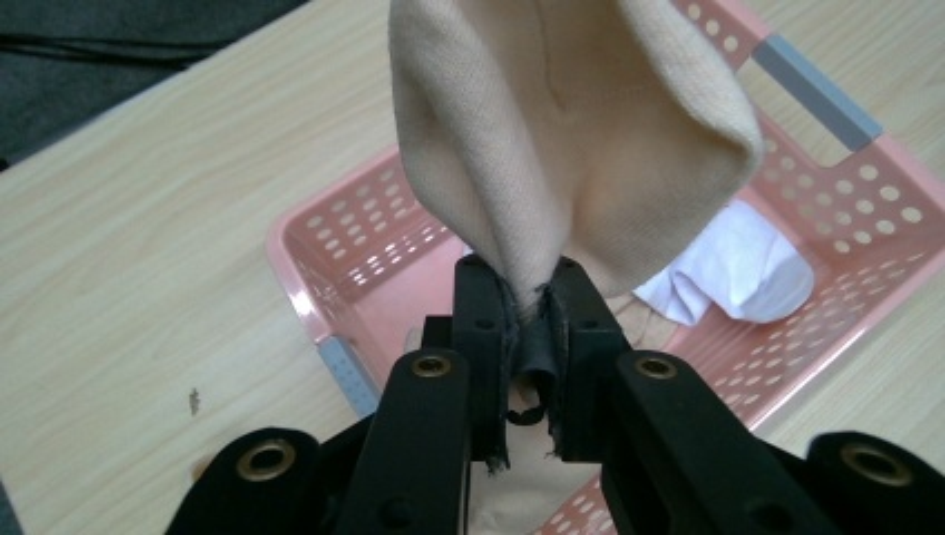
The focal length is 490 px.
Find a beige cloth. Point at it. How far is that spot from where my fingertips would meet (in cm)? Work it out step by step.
Where the fingertips would meet: at (513, 299), depth ~ 11.4 cm
Beige cloth: at (558, 123), depth ~ 9.7 cm
Ahead = object depth - fingertip depth = 9.7 - 11.4 = -1.7 cm
Right of the fingertips ~ 0.8 cm
Down from the fingertips ~ -3.6 cm
Straight-line distance = sqrt(ahead**2 + right**2 + down**2) = sqrt((-1.7)**2 + 0.8**2 + (-3.6)**2) = 4.1 cm
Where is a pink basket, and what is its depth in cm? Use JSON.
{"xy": [368, 237], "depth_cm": 30.3}
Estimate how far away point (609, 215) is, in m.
0.110
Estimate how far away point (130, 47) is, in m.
1.134
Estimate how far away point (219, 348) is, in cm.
30.4
